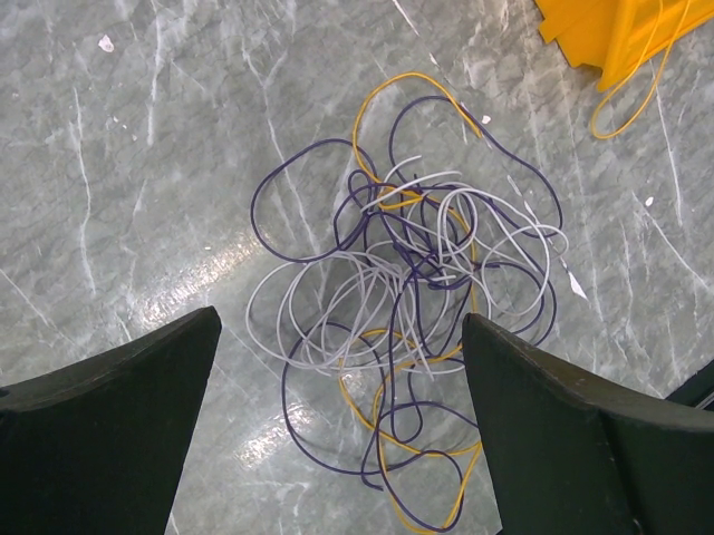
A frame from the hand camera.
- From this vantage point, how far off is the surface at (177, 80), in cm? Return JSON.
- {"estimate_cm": 28.4}
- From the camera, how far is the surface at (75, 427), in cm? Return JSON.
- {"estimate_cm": 7.6}
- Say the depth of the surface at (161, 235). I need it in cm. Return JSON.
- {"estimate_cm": 28.4}
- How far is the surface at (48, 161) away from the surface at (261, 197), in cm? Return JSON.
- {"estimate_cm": 13.5}
